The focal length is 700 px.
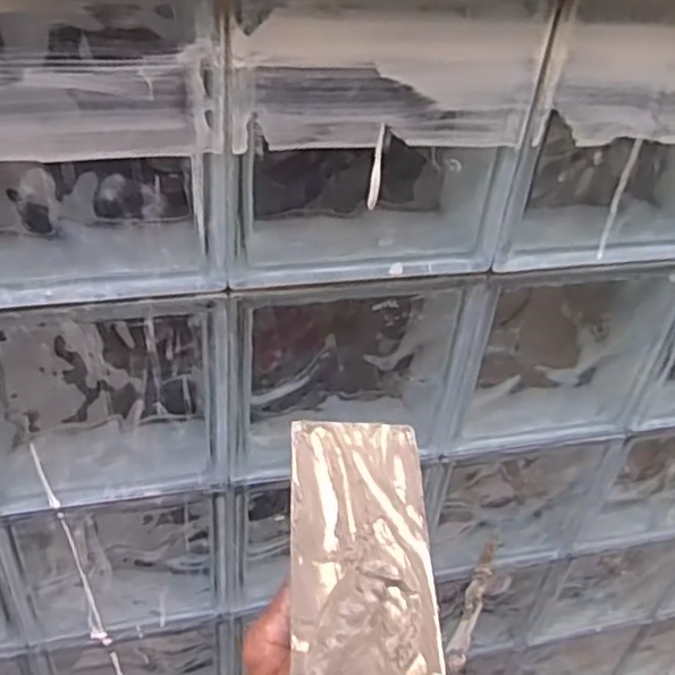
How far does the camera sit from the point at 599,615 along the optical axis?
932mm

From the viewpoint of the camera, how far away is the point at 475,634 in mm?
896

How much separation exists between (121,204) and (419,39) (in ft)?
0.634

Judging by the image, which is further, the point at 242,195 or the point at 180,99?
the point at 242,195

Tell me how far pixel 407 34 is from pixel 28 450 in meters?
0.381

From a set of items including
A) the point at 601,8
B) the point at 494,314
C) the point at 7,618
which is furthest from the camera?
the point at 7,618

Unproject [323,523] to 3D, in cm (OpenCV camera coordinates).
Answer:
(-0.8, 9.8, 36.8)

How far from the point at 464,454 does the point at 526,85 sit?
326 millimetres

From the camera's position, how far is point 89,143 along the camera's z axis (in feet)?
1.269

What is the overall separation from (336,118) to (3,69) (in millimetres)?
180

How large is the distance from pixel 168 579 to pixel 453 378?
0.325 meters

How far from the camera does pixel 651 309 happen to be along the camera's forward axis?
597mm

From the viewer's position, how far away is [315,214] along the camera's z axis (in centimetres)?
46.0

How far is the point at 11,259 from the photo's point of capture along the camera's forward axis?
413 millimetres

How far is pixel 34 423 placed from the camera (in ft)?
1.625

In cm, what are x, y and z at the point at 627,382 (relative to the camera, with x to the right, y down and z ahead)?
(26.1, 4.2, 65.0)

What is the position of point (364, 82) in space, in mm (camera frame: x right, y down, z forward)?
(15, -145, 408)

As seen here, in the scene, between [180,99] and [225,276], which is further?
[225,276]

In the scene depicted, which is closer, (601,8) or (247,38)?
(247,38)

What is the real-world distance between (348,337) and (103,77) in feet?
0.800

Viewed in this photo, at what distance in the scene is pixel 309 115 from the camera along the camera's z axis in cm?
41.1

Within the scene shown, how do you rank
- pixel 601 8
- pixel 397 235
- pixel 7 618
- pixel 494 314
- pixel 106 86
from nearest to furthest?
pixel 106 86 < pixel 601 8 < pixel 397 235 < pixel 494 314 < pixel 7 618

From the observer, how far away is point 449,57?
0.418m
